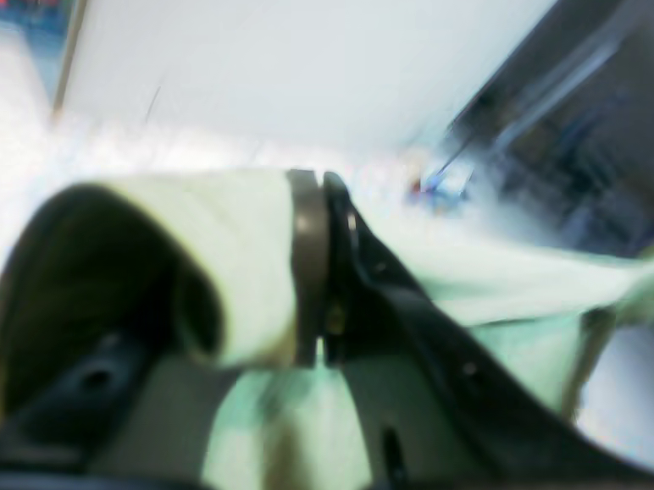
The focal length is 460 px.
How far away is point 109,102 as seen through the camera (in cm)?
53.0

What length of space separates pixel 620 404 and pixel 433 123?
1.974 ft

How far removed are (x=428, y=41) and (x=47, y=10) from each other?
0.557m

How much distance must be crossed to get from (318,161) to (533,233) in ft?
2.080

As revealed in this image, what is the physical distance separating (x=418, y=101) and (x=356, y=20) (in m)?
0.261

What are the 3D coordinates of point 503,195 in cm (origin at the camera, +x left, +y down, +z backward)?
(-44.9, -12.7, -120.4)

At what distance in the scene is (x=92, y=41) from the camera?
1.500ft

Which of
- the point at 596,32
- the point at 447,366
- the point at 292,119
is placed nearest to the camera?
the point at 447,366

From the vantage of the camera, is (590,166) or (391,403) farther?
(590,166)

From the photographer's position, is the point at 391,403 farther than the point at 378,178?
No

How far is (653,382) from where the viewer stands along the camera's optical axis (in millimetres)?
955

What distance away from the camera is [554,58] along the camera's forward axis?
52.78 inches

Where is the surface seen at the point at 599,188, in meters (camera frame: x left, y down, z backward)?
(-0.952, -0.201, -1.667)

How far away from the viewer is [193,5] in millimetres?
480

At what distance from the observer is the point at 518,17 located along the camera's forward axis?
75.3 cm

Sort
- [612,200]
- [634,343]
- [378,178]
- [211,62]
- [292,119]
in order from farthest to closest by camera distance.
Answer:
[612,200]
[634,343]
[378,178]
[292,119]
[211,62]

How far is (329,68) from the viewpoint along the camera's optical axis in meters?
0.655

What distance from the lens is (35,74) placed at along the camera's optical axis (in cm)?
54.6

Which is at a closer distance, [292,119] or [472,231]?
[292,119]

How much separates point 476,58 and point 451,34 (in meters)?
0.104

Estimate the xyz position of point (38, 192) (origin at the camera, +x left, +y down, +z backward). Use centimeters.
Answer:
(28.7, -5.2, -43.8)

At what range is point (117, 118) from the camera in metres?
0.554

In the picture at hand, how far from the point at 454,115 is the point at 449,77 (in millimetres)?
135
